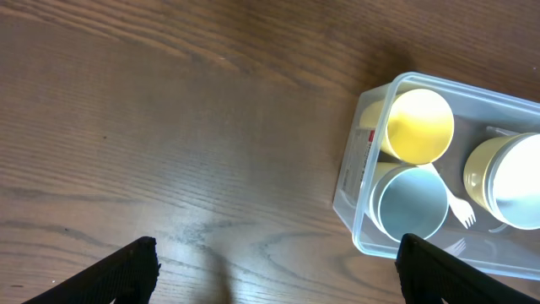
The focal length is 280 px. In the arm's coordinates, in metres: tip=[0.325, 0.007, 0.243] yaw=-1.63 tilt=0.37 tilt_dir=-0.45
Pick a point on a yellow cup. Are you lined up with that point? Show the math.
Yellow cup: pixel (418, 131)
Spot straight below the gripper: (240, 156)
Error right in the picture ~ 0.201 m
Error up in the picture ~ 0.034 m
Picture right, in the arm's axes = (cos(yaw), sin(yaw)) = (cos(-1.63), sin(-1.63)) = (-0.059, -0.998)
Picture up, in the arm's axes = (-sin(yaw), cos(yaw)) = (0.998, -0.059)
Move = error right * picture right + error up * picture up = 0.201 * (-0.059, -0.998) + 0.034 * (0.998, -0.059) = (0.022, -0.203) m
New position = tip + move = (0.325, 0.007) + (0.022, -0.203) = (0.347, -0.196) m
Length of the move = sqrt(0.022**2 + (-0.203)**2) = 0.204 m
Lined up (within 0.02 m)? 0.204 >= 0.02, so no
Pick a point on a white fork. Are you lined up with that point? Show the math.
White fork: pixel (460, 206)
Spot straight below the gripper: (240, 156)
Error right in the picture ~ 0.317 m
Error up in the picture ~ -0.076 m
Picture right, in the arm's axes = (cos(yaw), sin(yaw)) = (cos(-1.63), sin(-1.63)) = (-0.059, -0.998)
Picture up, in the arm's axes = (-sin(yaw), cos(yaw)) = (0.998, -0.059)
Move = error right * picture right + error up * picture up = 0.317 * (-0.059, -0.998) + (-0.076) * (0.998, -0.059) = (-0.095, -0.312) m
New position = tip + move = (0.325, 0.007) + (-0.095, -0.312) = (0.230, -0.305) m
Length of the move = sqrt((-0.095)**2 + (-0.312)**2) = 0.326 m
Lined up (within 0.02 m)? 0.326 >= 0.02, so no
